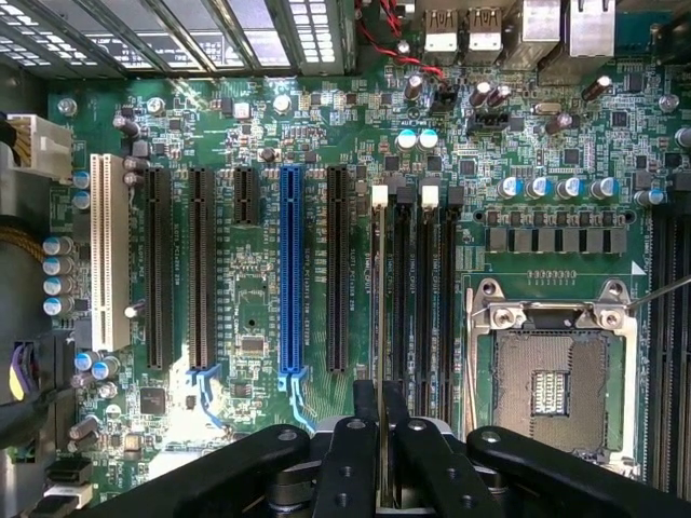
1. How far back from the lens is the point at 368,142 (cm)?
19.2
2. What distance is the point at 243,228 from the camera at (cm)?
19.6
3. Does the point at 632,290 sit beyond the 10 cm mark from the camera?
Yes
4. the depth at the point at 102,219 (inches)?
7.2
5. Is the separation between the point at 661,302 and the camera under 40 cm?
Yes
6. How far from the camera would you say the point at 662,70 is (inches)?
7.3
